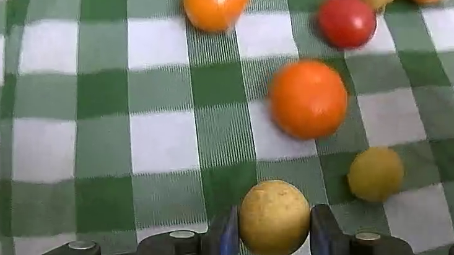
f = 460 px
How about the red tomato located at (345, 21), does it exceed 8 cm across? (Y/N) N
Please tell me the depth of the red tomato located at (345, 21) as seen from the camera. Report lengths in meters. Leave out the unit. 0.255
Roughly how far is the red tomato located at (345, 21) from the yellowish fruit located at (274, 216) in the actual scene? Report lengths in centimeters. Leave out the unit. 14.5
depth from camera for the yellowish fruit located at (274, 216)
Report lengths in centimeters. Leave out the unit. 14.2
